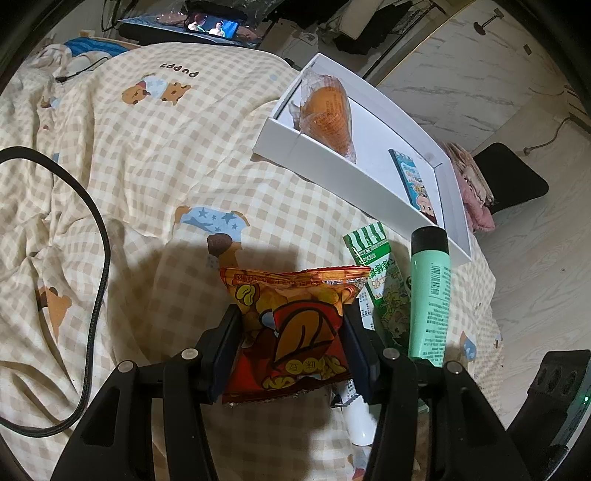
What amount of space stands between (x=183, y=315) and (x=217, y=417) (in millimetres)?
60

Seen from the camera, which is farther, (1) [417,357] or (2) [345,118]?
(2) [345,118]

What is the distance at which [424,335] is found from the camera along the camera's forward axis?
0.12 m

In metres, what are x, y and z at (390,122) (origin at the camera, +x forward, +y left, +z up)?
(0.271, -0.149, 0.191)

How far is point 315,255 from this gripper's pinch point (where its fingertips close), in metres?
0.05

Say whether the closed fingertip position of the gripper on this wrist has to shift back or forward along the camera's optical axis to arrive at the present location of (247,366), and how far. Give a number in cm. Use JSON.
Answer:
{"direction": "back", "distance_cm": 3.1}

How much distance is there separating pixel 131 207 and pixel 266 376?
0.17 metres

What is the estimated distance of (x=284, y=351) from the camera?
0.10 m

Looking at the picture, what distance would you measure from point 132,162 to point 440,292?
0.27m

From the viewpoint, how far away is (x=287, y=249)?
15.7 cm

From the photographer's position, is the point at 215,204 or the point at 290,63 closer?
the point at 215,204

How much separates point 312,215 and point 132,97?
218mm

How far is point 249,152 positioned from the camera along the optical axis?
17.8cm

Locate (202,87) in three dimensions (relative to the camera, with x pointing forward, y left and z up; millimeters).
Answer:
(173, 89, 167)

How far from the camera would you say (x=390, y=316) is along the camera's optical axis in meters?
0.17

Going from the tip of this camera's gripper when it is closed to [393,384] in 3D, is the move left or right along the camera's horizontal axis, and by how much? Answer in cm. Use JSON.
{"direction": "right", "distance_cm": 3.5}

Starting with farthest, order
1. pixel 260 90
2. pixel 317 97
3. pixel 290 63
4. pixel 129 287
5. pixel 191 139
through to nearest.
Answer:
pixel 290 63 > pixel 260 90 > pixel 191 139 > pixel 317 97 > pixel 129 287

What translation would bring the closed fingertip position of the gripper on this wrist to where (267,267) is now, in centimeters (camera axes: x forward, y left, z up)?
(1.8, 1.4, 2.5)

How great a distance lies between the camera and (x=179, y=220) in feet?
0.50

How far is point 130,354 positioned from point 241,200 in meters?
0.12

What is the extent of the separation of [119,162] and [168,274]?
0.12 m

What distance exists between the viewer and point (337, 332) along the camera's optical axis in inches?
4.13

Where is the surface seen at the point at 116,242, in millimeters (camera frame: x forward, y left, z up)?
(123, 119, 7)

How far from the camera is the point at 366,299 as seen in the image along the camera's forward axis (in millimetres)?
167

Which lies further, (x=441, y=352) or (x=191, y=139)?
(x=191, y=139)

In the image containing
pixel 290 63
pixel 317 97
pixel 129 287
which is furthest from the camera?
pixel 290 63

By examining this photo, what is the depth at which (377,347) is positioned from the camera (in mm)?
81
